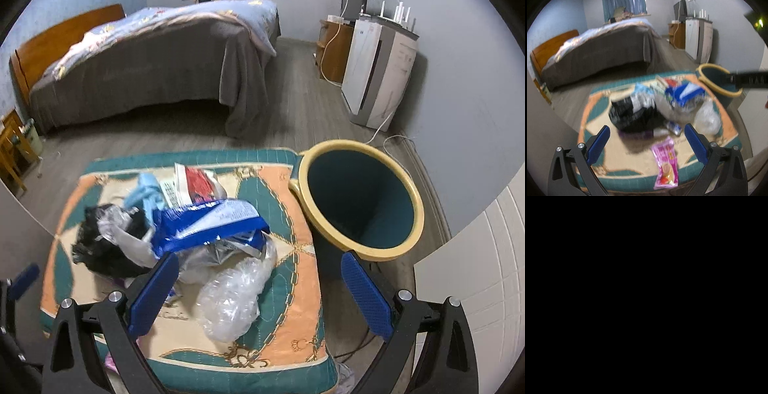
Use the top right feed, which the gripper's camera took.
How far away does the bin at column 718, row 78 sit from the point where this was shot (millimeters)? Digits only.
434

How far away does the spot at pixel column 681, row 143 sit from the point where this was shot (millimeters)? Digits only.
206

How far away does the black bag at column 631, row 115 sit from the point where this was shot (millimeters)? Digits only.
199

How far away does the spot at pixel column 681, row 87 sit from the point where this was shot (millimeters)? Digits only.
263

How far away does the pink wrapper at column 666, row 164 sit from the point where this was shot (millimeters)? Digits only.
157

